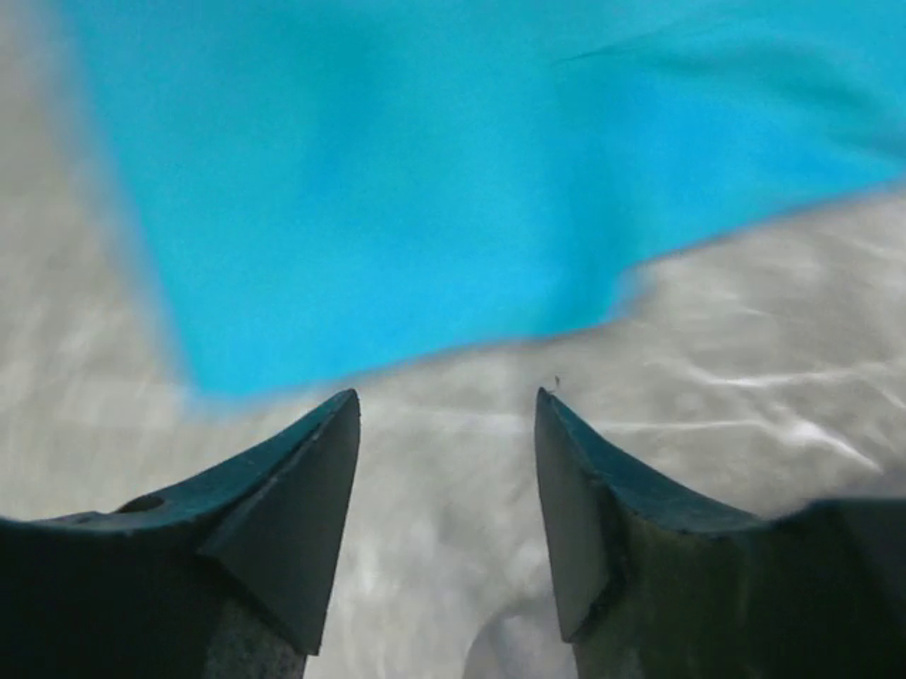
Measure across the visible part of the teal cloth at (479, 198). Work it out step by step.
Real size ≈ 30.4 cm
Edges: (128, 198), (828, 198)
Apparent size = 828 − 128 = 700 px
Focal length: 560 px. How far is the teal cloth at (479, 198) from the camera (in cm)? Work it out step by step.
Depth = focal length × real size ÷ apparent size = 560 × 30.4 ÷ 700 = 24.3 cm
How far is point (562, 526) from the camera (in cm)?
10.7
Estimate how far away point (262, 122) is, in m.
0.237
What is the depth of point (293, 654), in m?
0.096
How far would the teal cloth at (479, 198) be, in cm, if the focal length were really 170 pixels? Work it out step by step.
Depth = focal length × real size ÷ apparent size = 170 × 30.4 ÷ 700 = 7.4 cm
